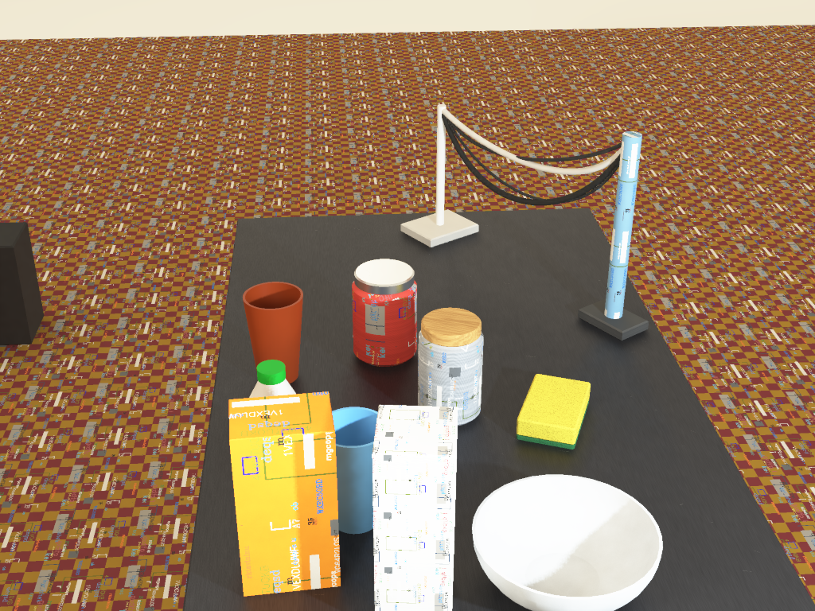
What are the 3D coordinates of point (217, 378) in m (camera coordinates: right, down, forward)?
(-0.238, 0.091, 1.364)

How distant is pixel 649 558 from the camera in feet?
3.35

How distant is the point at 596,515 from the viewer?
3.568 feet

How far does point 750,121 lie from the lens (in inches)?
169.12

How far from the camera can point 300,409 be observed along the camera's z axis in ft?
3.22

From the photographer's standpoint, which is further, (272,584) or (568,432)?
(568,432)

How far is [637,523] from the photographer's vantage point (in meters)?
1.06

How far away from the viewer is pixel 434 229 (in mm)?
1724

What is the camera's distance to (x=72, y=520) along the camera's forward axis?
2160mm

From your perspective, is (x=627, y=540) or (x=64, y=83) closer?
(x=627, y=540)

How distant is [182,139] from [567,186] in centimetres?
146.1

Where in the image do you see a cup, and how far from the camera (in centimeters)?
[275, 324], 129.7 centimeters

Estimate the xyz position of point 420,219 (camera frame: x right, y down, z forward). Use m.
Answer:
(0.021, -0.140, 1.759)

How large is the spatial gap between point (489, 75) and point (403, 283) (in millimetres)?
3645

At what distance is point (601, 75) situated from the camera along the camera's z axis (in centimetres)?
484.2

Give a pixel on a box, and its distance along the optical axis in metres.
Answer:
(285, 492), 0.976 metres

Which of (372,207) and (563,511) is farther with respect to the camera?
(372,207)

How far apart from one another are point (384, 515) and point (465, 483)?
0.26m

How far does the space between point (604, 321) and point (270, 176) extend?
247.1 cm
